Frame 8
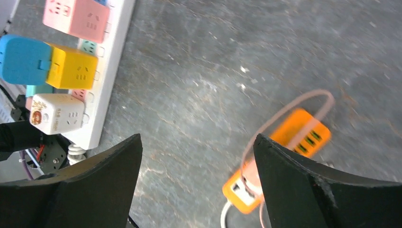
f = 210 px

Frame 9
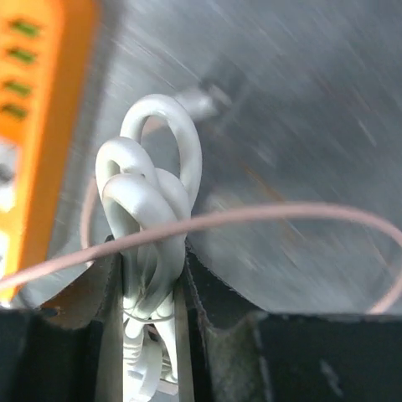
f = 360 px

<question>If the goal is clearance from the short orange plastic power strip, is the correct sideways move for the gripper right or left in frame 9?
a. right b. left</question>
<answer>a. right</answer>
